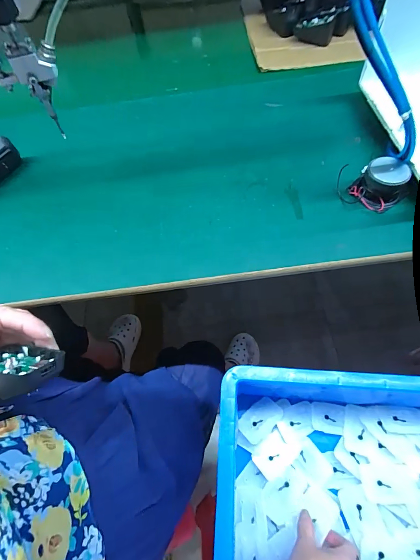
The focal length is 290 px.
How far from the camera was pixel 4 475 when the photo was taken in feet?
0.825

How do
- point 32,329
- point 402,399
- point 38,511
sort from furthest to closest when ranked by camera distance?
1. point 402,399
2. point 38,511
3. point 32,329

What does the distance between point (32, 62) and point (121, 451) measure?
0.433m

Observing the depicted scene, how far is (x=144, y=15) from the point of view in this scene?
123.0 centimetres

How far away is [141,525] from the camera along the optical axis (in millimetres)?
338

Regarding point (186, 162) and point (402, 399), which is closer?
point (186, 162)

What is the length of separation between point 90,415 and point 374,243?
435 mm

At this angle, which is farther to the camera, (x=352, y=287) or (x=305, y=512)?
(x=352, y=287)

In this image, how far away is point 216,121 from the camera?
1.412ft

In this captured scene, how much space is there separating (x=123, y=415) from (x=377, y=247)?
399 millimetres

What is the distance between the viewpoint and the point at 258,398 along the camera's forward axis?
1.552ft

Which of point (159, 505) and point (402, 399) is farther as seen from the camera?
point (402, 399)

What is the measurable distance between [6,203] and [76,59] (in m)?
1.363

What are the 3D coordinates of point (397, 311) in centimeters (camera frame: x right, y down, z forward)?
(64.5, 10.8, 99.4)

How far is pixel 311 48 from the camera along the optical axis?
0.508 m

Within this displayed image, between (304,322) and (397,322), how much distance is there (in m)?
0.302

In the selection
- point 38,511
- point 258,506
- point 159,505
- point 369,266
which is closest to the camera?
point 38,511

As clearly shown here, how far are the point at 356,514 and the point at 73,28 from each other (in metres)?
1.914

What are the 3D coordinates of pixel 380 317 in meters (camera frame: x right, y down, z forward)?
(0.598, 0.129, 1.012)

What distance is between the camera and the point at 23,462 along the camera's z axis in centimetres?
27.0

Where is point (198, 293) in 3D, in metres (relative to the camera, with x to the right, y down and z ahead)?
(-0.045, 0.053, 1.107)

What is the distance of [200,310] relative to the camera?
1.096 m

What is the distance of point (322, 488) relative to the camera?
0.413m
